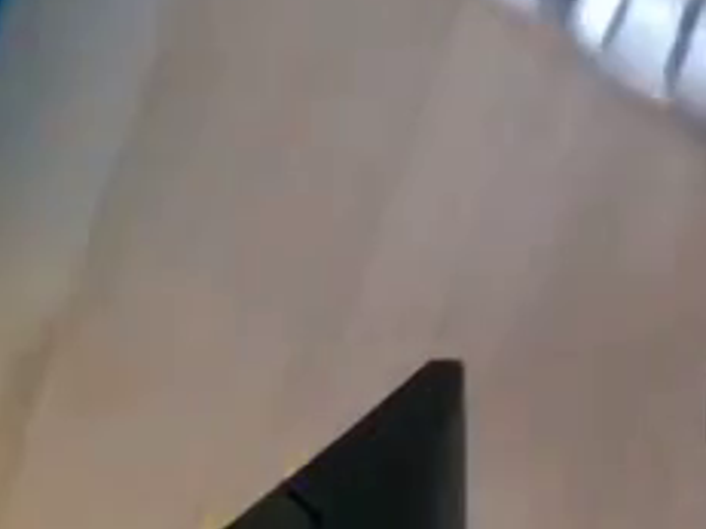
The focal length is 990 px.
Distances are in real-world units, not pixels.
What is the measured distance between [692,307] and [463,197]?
4.0 cm

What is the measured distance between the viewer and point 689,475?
154mm

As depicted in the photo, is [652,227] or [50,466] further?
[50,466]

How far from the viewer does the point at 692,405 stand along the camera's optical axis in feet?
0.501

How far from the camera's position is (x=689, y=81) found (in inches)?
5.77

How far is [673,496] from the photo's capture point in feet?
0.509

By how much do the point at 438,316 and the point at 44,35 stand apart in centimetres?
8.3

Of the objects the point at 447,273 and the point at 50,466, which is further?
the point at 50,466

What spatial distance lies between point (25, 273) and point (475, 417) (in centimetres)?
8.3

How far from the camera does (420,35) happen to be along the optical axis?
0.158m

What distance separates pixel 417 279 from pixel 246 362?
0.109 ft

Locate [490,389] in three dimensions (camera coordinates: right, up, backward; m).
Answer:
(0.023, -0.020, -0.162)

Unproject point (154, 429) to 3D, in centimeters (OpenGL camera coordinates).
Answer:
(-3.4, -2.8, -17.9)

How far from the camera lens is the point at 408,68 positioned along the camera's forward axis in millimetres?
159

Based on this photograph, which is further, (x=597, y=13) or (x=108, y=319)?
(x=108, y=319)

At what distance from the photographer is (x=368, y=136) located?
0.532 ft

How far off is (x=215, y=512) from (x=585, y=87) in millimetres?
96

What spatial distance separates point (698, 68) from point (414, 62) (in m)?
0.045

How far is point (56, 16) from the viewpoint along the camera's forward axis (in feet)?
0.574

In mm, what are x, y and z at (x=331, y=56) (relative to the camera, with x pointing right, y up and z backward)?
(-3, 34, -162)

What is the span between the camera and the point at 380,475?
3.05 inches
